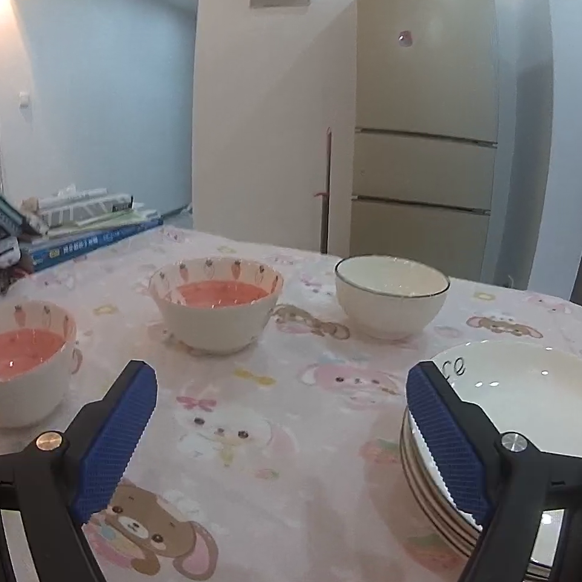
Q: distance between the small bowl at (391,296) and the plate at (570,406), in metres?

about 0.186 metres

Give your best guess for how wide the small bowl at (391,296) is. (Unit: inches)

about 4.0 inches

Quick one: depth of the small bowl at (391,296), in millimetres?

about 310 millimetres

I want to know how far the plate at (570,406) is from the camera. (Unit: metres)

about 0.212 metres

